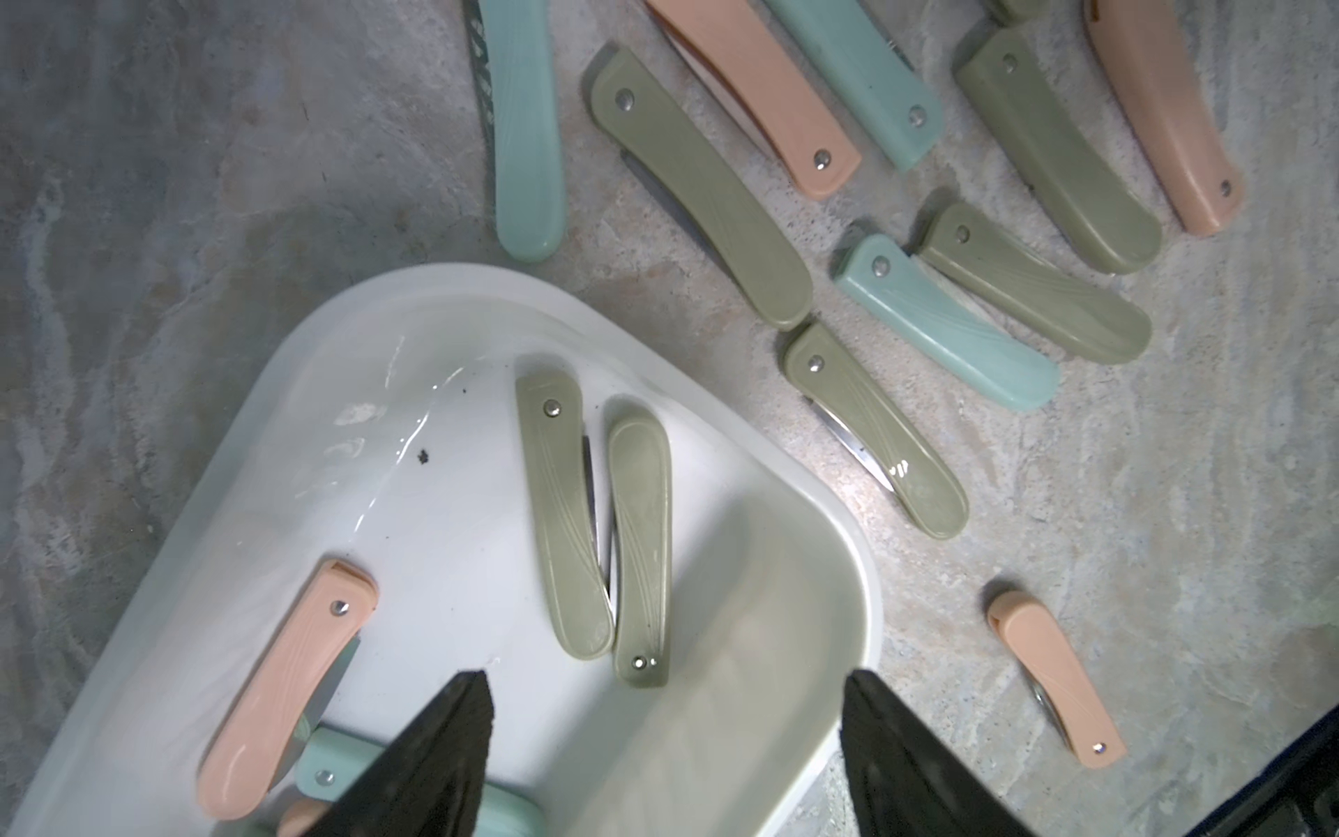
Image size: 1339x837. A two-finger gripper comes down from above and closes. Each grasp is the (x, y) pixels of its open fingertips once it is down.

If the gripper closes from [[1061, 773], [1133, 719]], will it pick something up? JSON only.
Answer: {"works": false, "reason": "off_balance"}

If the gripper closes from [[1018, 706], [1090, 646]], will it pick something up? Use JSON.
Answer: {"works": true}

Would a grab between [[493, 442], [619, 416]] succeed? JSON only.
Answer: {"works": true}

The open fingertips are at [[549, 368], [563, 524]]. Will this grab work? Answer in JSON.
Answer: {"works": false, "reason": "slips"}

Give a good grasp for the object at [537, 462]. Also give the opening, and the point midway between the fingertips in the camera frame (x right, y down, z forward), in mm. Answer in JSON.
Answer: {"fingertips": [[481, 456], [630, 440]], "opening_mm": 53, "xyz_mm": [-37, 7, 166]}

